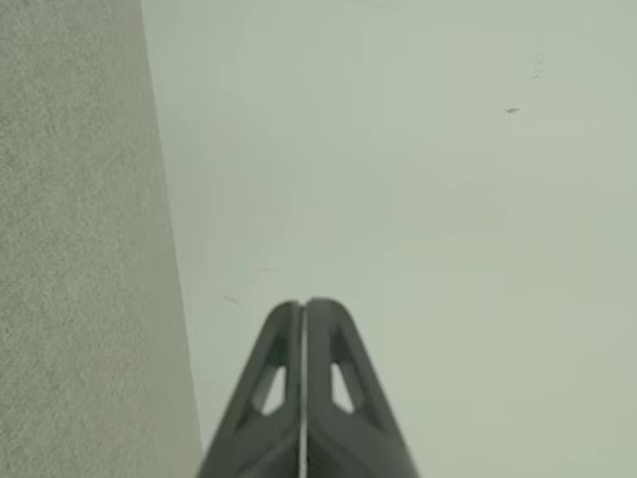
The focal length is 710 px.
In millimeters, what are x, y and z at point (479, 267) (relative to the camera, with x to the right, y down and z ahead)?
(140, 25, 606)

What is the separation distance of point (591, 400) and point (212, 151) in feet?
1.33

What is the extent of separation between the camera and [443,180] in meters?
0.59

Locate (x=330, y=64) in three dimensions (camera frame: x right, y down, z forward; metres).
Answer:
(0.010, -0.135, 0.561)

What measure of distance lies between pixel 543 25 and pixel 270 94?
8.39 inches

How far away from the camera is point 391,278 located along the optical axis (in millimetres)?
617

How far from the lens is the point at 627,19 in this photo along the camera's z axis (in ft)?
1.75

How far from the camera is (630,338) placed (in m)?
0.61

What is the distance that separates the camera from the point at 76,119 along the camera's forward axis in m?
0.31

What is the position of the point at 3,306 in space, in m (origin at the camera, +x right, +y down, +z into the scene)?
(-0.107, 0.023, 0.234)

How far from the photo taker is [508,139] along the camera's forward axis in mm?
571

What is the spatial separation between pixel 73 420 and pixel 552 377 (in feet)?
1.54

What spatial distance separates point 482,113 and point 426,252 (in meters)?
0.12

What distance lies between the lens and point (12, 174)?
246mm

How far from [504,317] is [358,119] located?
0.22 m

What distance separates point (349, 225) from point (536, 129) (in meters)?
0.17

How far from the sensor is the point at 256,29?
0.55 m

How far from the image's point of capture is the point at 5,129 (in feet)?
0.80
